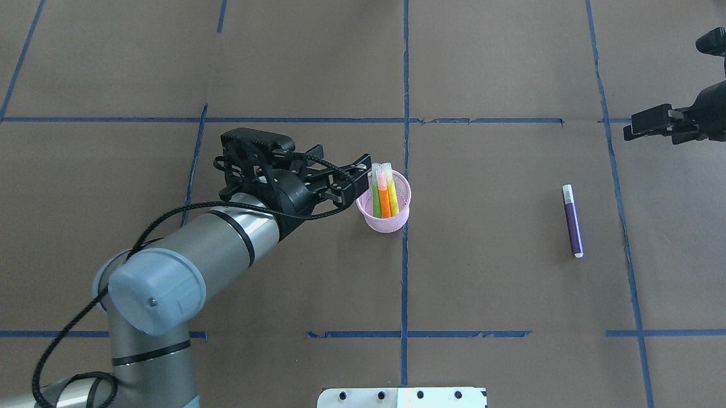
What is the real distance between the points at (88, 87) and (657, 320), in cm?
116.6
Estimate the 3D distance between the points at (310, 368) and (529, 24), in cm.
80.5
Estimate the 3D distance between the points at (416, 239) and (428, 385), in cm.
23.8
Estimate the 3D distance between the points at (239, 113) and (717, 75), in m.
0.98
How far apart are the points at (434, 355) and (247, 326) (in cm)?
31.6
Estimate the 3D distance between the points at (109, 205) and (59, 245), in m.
0.10
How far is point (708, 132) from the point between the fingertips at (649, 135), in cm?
12.6
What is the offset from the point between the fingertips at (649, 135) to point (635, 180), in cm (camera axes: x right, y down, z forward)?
5.1, 7.1, 15.4
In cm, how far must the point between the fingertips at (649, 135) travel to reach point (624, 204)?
18.1
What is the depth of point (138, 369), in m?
0.46
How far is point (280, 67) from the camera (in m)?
0.94
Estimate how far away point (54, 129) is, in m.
0.89
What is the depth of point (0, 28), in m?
0.97
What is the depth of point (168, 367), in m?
0.47
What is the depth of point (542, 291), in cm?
78.8
